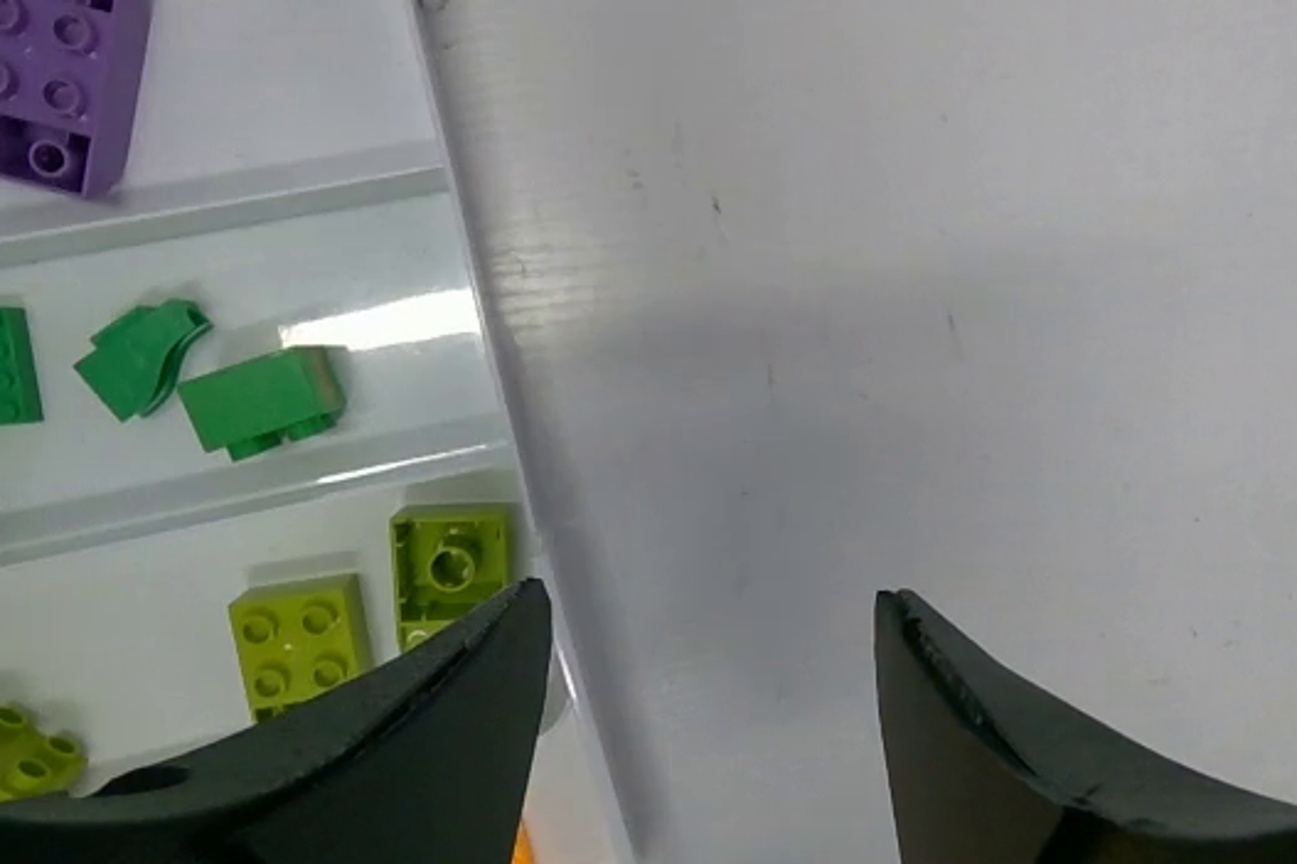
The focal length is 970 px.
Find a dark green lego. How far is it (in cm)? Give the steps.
Location: (129, 370)
Edges: (100, 397), (194, 303)
Span in pixels = √((194 - 100)² + (397 - 303)²) = 133 px
True span ≈ 3.5 cm
Depth = focal length · true span / span in pixels = 970 · 3.5 / 133 = 25.5 cm
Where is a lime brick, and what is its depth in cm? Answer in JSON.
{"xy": [299, 631], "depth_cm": 27.3}
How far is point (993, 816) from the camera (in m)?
0.081
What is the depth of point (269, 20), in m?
0.266
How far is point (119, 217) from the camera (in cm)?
26.5
